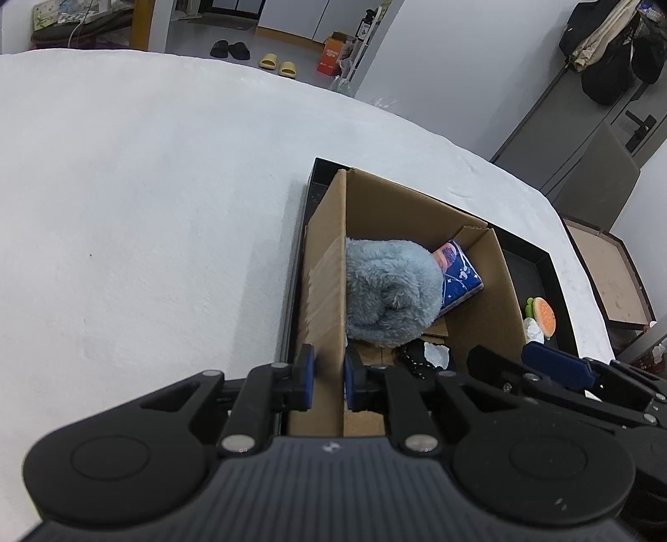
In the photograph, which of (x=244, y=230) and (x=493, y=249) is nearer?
(x=493, y=249)

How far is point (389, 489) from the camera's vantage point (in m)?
0.046

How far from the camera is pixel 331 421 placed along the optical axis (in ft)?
0.407

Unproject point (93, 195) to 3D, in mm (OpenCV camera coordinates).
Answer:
(-242, -78, 243)

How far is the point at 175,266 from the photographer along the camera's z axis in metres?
0.240

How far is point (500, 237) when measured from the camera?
1.354ft

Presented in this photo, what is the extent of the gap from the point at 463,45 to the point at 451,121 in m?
0.446

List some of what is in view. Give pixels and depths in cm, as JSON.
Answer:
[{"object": "cardboard box", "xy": [330, 291], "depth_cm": 16.5}]

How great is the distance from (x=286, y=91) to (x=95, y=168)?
36.6 centimetres

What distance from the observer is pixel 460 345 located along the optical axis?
10.30 inches

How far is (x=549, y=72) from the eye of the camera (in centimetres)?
109.8

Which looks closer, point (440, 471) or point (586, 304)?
point (440, 471)

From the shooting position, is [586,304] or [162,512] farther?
[586,304]

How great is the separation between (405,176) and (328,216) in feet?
0.995

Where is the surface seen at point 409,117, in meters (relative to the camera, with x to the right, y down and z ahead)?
(0.397, -0.801, 1.472)

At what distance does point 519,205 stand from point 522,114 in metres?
1.231

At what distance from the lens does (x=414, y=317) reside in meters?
0.211

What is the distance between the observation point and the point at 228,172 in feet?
1.072
